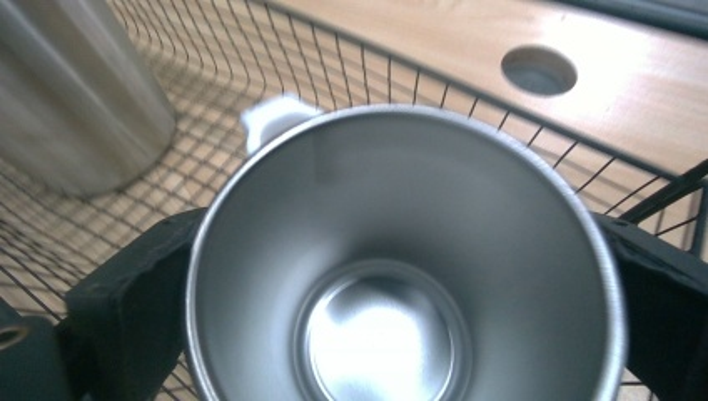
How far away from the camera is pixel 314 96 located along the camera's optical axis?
0.791ft

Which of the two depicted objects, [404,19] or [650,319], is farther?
[404,19]

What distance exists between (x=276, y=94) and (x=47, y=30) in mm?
121

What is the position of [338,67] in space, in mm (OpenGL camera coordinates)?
(-11, 93, -253)

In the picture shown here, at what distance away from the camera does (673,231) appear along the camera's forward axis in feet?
0.608

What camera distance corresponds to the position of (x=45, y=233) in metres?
0.196

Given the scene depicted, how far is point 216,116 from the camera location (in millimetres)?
235

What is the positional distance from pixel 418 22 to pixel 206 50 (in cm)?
16.0

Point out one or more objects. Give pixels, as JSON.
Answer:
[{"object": "white handle", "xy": [273, 119]}]

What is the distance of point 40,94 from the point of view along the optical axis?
0.521ft

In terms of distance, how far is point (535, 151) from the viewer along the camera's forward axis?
21.4 centimetres

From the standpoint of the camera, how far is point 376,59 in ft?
0.838

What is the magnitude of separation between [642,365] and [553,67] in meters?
0.239

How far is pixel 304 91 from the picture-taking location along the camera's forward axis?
244 mm

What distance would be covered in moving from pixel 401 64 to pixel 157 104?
15.8 cm

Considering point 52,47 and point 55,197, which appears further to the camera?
point 55,197

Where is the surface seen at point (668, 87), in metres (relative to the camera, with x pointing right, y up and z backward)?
(0.205, 0.073, -0.235)

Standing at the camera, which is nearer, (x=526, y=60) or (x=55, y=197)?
(x=55, y=197)
